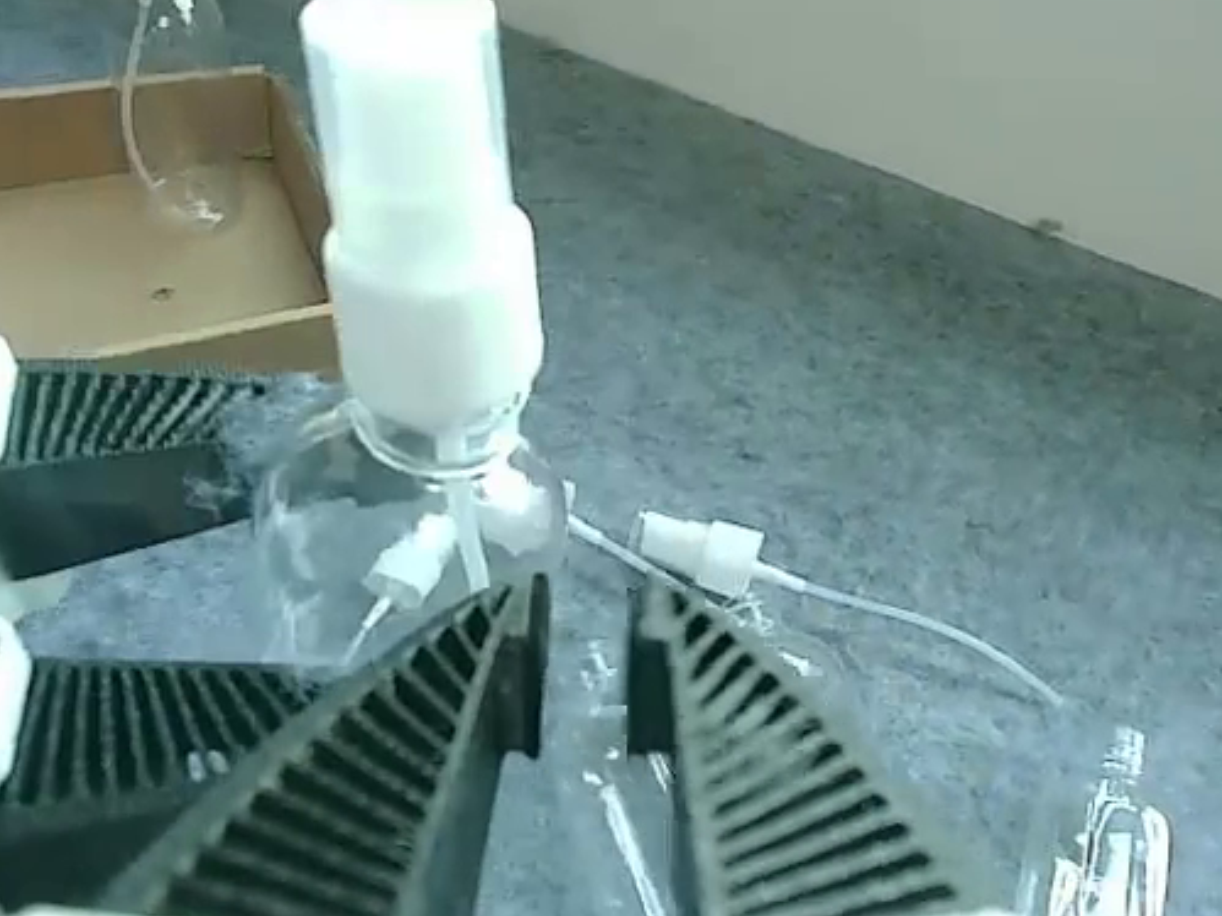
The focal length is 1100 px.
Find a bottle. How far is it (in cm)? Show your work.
Position in the image: (170, 30)
Opposite edges: (112, 32), (221, 18)
Span in pixels = sqrt((221 - 112)^2 + (32 - 18)^2) = 110 px
Real span: about 3.7 cm
Depth = focal length * real span / span in pixels = 1100 * 3.7 / 110 = 37.0 cm
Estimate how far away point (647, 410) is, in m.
0.409
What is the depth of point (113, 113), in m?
0.433
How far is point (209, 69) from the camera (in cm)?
40.0
